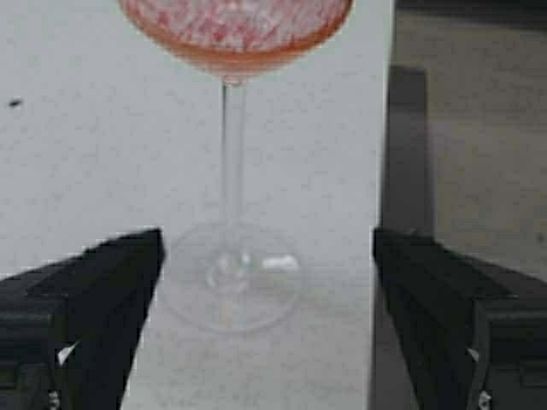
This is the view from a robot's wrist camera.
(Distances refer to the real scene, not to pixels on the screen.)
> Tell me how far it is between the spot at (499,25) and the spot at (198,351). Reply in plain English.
Going straight from the spot at (499,25) to the spot at (198,351) covers 295.1 cm.
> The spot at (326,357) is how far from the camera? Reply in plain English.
Along the camera's viewing axis, the spot at (326,357) is 23.6 cm out.
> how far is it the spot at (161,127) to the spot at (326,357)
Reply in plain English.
distance from the spot at (161,127) to the spot at (326,357) is roughly 20.0 cm
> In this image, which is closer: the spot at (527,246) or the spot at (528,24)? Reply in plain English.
For the spot at (527,246) versus the spot at (528,24), closer to the camera is the spot at (527,246).
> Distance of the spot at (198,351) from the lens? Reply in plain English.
Seen from the camera, the spot at (198,351) lies at a depth of 23.5 cm.
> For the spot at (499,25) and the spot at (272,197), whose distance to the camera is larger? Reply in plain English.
Between the spot at (499,25) and the spot at (272,197), the more distant from the lens is the spot at (499,25).
